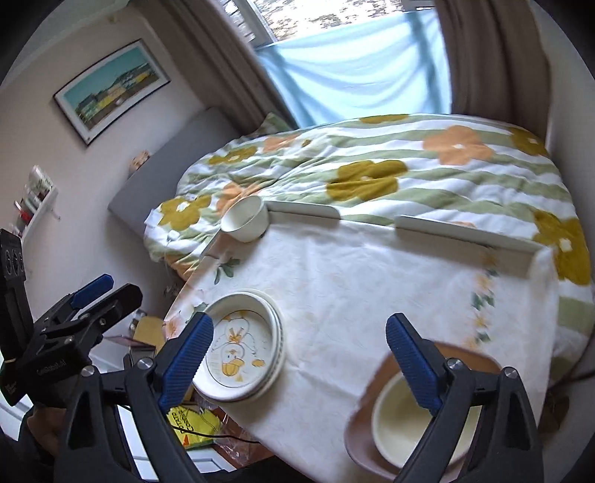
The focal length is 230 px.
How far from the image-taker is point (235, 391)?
0.28 metres

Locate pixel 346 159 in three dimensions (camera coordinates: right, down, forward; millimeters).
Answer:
(198, -386, 872)

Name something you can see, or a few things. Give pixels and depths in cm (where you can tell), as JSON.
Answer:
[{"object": "cream bowl", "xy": [402, 427]}, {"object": "brown dish", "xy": [360, 420], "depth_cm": 20.8}]

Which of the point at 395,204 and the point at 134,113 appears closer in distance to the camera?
the point at 395,204

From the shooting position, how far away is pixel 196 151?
4.382ft

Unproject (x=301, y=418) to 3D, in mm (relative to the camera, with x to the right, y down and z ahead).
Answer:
(5, 219, 244)

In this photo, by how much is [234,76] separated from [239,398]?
1.76 m

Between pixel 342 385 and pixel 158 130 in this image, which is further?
pixel 158 130

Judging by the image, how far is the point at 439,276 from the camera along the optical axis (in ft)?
0.92

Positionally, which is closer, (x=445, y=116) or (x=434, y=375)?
(x=434, y=375)

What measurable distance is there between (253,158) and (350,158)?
54.5 centimetres

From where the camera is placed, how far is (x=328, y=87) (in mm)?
1180

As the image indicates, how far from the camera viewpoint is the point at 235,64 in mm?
1104

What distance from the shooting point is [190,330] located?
0.325 feet

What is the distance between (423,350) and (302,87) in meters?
1.65

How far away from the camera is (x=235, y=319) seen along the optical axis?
0.38 meters

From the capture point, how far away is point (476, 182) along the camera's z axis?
1.759 feet

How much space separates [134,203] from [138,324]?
2.354ft
